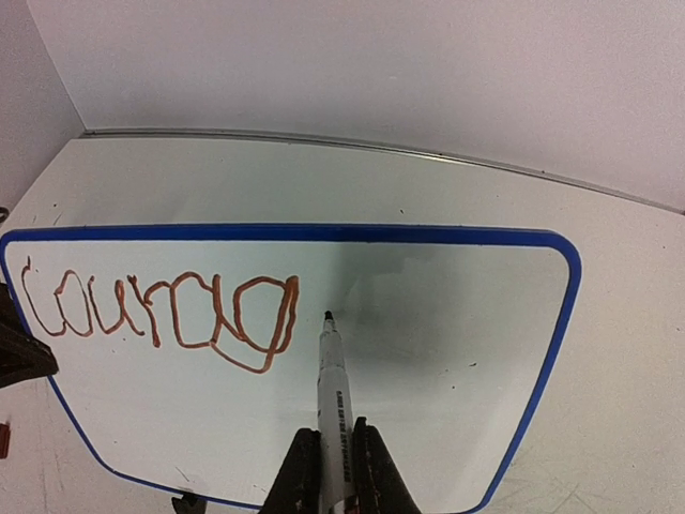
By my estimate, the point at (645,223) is 38cm from the camera.
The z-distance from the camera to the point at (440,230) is 13cm.
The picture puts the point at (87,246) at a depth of 15cm.
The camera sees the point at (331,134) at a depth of 52cm.
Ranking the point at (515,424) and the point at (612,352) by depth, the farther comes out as the point at (612,352).
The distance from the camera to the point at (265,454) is 19cm.
